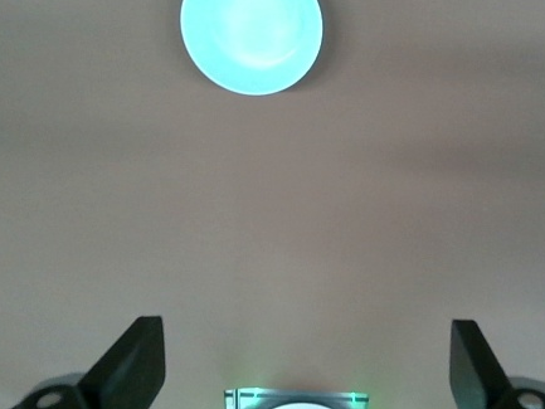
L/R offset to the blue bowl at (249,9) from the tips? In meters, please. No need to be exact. left by 0.07 meters
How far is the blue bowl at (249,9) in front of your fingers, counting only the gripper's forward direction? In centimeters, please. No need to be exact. 31 centimeters
